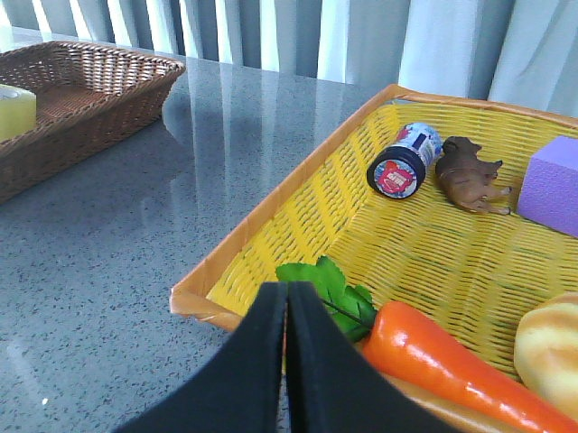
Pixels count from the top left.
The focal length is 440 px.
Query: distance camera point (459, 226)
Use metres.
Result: Somewhere near 0.387 metres.
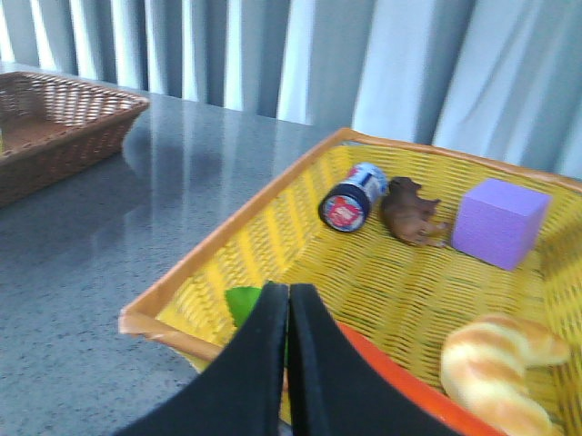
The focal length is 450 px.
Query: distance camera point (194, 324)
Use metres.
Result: Somewhere near 0.277 metres.
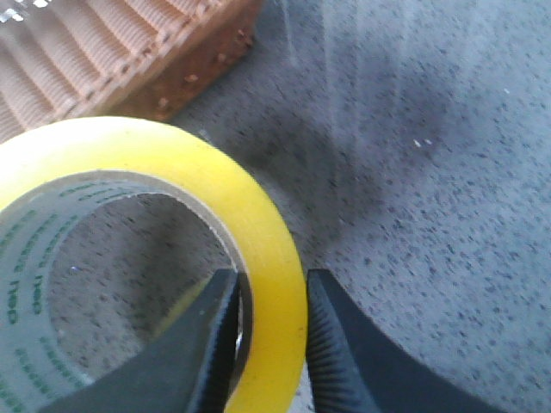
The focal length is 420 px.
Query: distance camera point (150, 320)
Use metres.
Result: Somewhere near 0.218 metres.
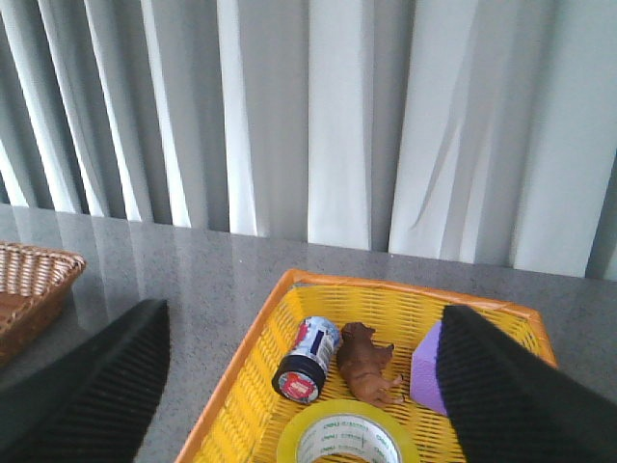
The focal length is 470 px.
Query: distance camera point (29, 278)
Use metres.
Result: Somewhere near 0.616 metres.
